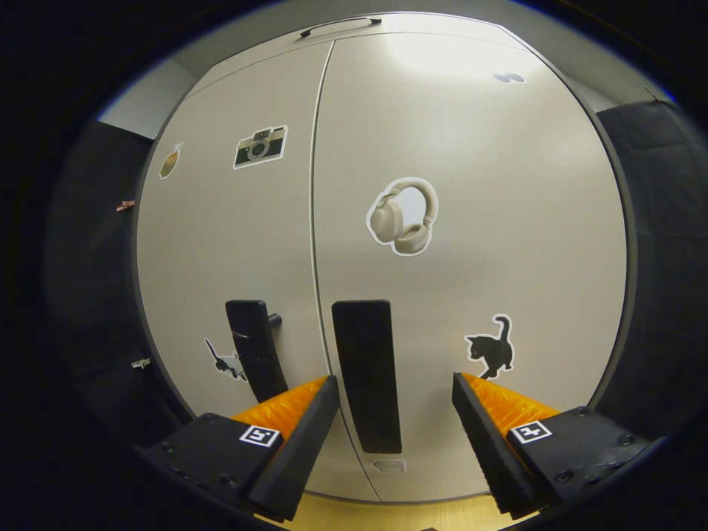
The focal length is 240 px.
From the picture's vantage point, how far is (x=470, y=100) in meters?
0.128

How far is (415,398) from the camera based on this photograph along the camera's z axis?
148 millimetres

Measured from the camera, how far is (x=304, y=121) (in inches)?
6.25

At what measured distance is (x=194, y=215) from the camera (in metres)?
0.186

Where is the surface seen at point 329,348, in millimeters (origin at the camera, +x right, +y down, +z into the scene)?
(-19, 67, 159)

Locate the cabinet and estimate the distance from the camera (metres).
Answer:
(480, 184), 0.133 metres

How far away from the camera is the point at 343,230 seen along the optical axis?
6.03 inches

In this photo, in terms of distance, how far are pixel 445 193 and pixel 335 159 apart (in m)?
0.081

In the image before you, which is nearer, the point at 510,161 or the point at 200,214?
the point at 510,161

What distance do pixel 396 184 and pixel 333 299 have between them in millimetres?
96

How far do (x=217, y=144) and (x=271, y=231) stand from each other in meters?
0.138

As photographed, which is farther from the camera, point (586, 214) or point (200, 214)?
point (200, 214)

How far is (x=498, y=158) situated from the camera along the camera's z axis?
0.128 metres

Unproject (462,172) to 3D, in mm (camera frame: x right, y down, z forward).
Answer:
(70, -72, 135)

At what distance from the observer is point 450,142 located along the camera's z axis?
0.135 metres

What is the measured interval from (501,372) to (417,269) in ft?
0.365

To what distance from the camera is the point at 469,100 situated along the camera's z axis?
129 mm
